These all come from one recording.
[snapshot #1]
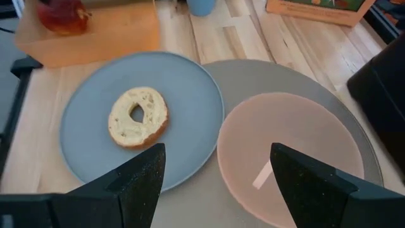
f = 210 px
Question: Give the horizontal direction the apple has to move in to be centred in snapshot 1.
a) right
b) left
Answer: a)

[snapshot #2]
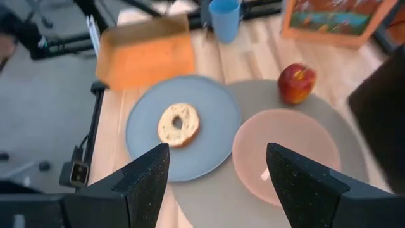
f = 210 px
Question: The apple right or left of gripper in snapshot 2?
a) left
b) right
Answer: b)

